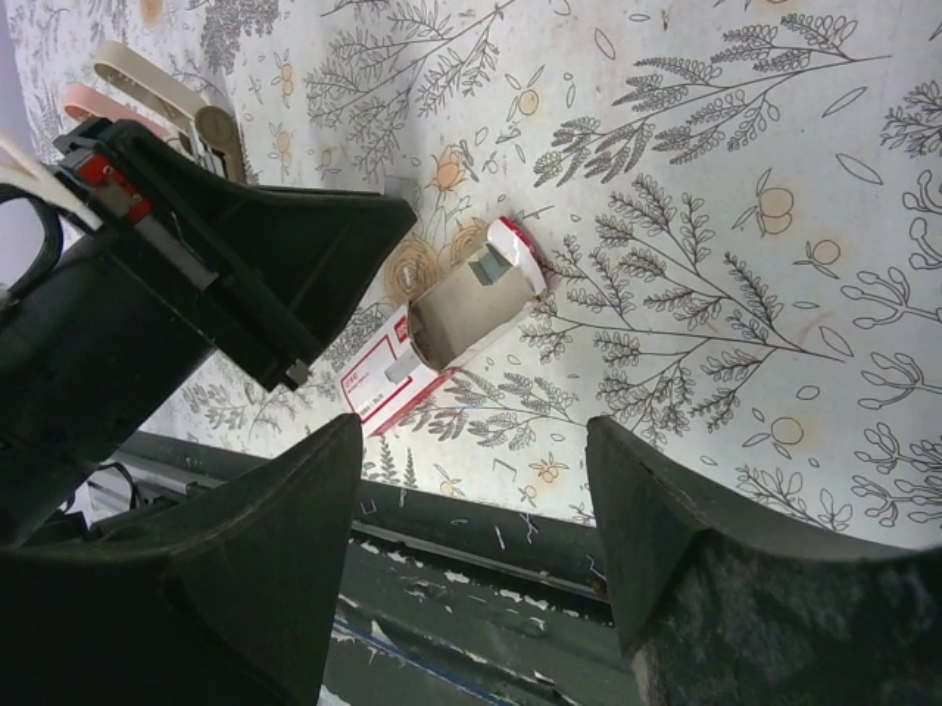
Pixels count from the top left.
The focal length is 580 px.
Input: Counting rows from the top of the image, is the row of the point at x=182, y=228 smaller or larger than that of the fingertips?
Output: smaller
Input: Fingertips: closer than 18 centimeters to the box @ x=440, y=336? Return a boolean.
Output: true
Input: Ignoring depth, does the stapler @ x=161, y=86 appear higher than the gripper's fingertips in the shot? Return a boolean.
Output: true
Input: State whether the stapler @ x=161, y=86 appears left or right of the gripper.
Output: left
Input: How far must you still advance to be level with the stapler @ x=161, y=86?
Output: 24.9 centimeters
